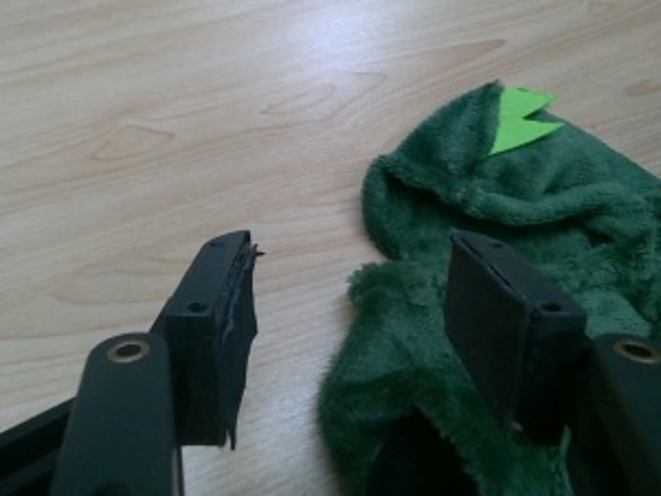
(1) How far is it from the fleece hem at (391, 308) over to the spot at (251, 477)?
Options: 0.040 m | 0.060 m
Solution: 0.060 m
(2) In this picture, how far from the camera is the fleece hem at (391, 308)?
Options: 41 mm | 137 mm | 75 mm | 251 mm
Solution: 137 mm
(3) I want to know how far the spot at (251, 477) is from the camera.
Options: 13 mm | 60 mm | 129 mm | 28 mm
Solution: 129 mm
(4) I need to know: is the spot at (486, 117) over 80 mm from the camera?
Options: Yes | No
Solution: Yes
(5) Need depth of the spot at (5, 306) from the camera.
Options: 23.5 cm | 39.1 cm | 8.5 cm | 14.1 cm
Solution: 14.1 cm
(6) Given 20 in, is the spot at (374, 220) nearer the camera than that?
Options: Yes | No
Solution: Yes
